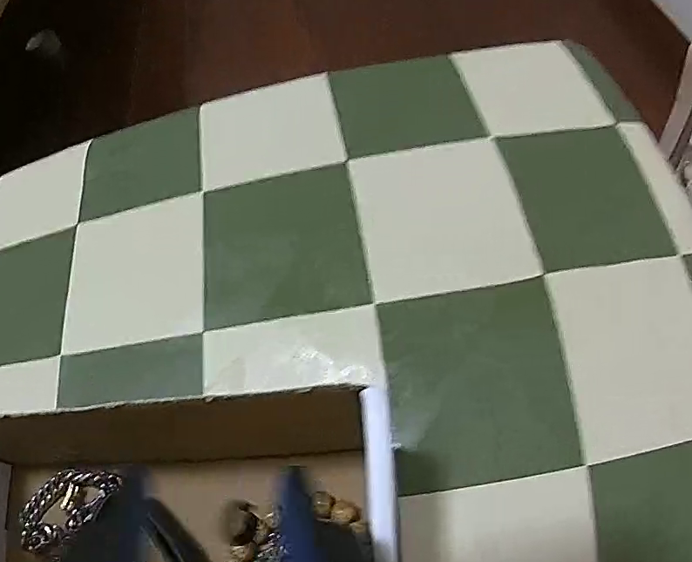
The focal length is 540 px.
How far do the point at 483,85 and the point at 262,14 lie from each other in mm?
938

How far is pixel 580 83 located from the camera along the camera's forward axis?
0.27 meters

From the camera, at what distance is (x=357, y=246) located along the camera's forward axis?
0.769 ft

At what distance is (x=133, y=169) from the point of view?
0.28m

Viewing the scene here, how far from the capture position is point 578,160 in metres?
0.24

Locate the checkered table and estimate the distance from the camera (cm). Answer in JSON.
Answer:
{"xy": [390, 241], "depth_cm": 23.3}

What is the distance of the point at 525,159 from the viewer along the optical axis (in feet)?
0.81

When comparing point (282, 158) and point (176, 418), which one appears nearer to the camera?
point (176, 418)

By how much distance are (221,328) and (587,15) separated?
3.621 ft

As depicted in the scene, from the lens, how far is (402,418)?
197 millimetres

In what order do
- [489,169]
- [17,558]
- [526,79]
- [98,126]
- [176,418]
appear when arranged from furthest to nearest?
[98,126]
[526,79]
[489,169]
[17,558]
[176,418]

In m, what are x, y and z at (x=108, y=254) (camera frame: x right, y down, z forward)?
(-0.118, -0.015, 0.251)

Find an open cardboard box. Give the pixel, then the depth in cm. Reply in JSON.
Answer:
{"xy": [129, 424], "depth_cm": 15.3}

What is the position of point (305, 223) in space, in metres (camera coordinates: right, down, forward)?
(-0.018, -0.026, 0.244)

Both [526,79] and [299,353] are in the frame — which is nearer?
[299,353]

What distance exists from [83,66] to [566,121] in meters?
1.16

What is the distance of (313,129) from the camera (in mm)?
271

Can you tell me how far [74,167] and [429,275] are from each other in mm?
215

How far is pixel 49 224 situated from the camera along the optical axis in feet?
0.88
